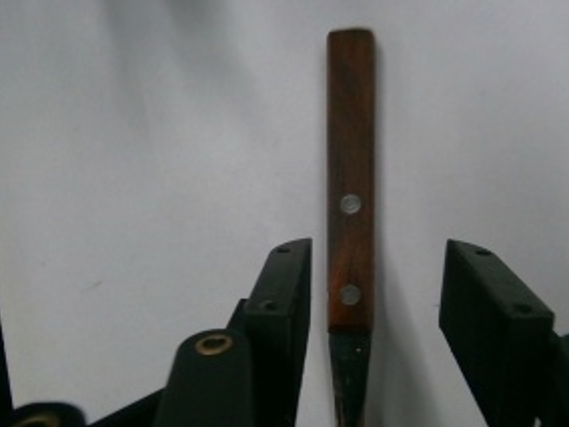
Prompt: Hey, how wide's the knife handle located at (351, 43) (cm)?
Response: Approx. 1.4 cm.

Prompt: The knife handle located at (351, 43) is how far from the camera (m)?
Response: Approx. 0.148 m.

